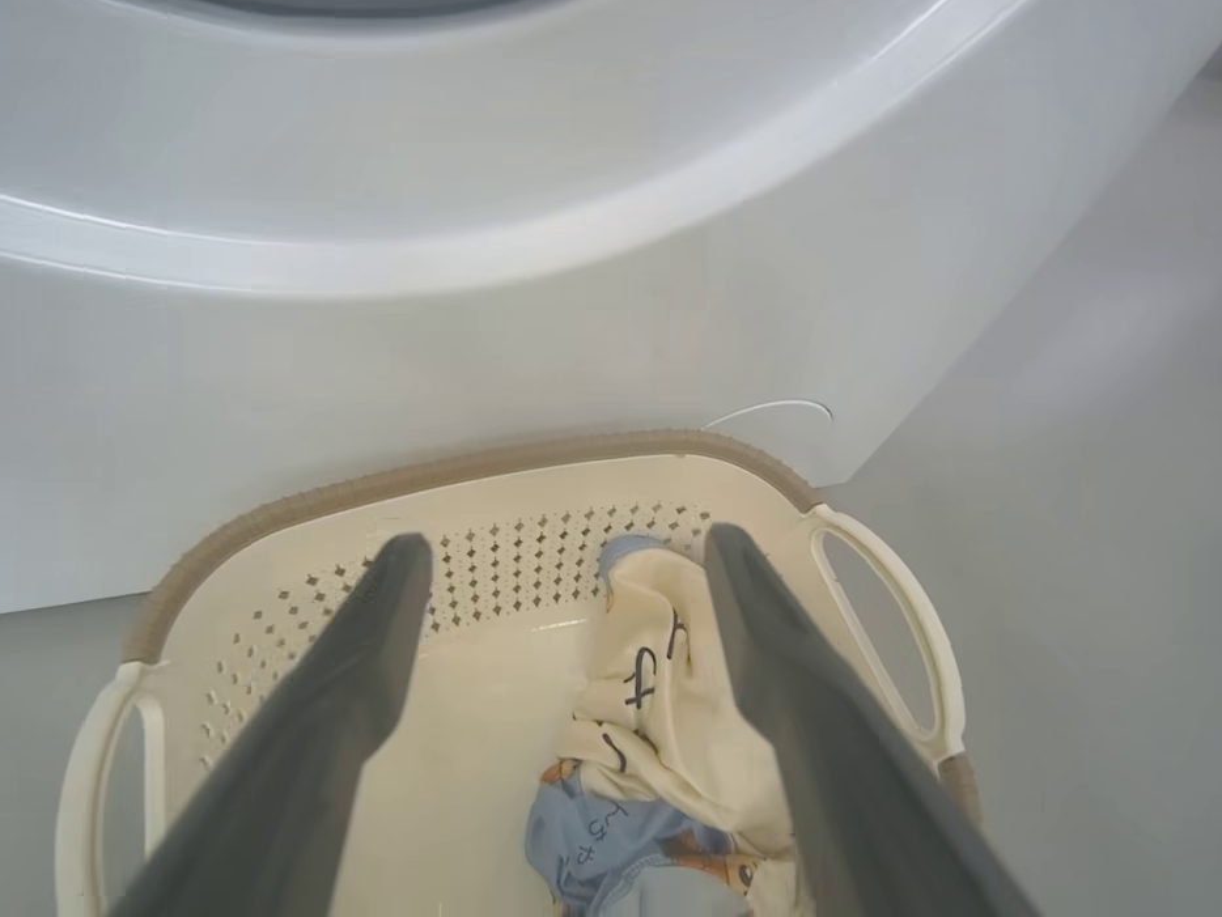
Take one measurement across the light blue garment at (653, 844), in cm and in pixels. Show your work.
Actual size ≈ 9.4 cm
Edge pixels: (525, 844), (732, 844)
Apparent size = 732 − 525 = 207 px
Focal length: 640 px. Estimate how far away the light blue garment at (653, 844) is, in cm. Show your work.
Depth = focal length × actual size / apparent size = 640 × 9.4 / 207 = 29.1 cm
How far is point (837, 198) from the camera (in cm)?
22.9
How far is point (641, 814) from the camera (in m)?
0.283
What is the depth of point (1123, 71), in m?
0.210
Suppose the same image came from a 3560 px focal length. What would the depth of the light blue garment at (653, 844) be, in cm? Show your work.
Depth = focal length × actual size / apparent size = 3560 × 9.4 / 207 = 161.7 cm
